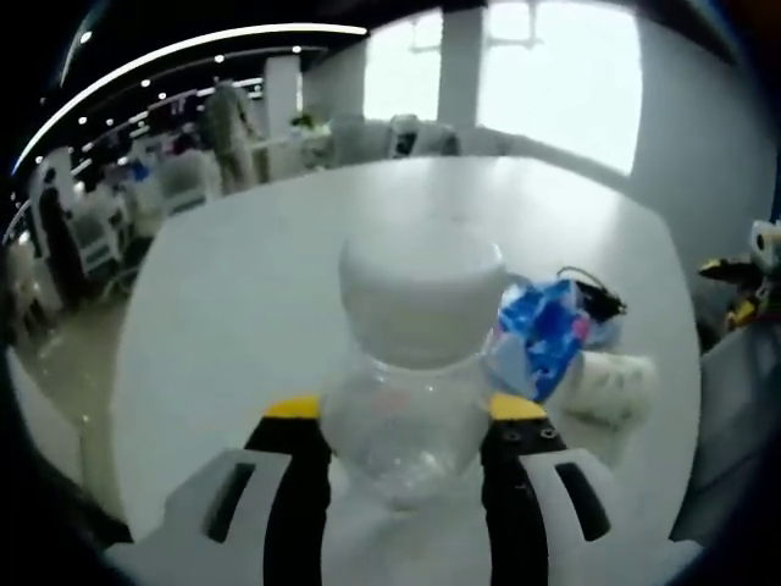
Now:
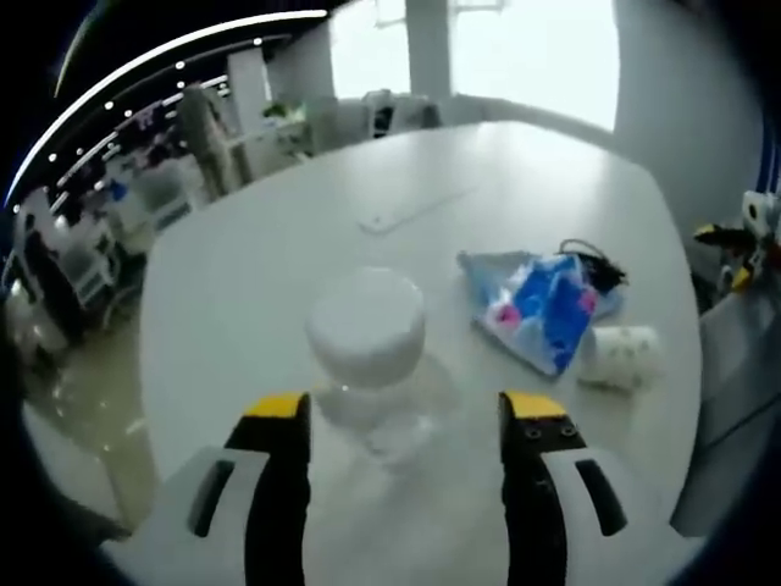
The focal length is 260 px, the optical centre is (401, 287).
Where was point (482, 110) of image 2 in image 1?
[502, 145]
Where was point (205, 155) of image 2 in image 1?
[226, 154]
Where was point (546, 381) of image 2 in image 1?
hidden
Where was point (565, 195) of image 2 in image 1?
[572, 230]
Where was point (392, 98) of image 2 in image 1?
[417, 124]
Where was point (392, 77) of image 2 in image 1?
[420, 103]
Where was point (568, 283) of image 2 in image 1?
[559, 306]
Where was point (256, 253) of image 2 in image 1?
[258, 247]
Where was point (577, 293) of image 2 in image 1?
[570, 318]
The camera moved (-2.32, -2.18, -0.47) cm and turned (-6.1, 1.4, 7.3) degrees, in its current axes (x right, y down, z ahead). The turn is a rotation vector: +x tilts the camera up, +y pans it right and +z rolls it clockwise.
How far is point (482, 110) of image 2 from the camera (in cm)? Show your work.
Same point in image 1: (502, 145)
Lens distortion: too large to triangulate
Depth ~ 216.8 cm
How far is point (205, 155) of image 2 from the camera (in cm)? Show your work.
Same point in image 1: (226, 154)
Lens distortion: too large to triangulate
Depth ~ 152.6 cm
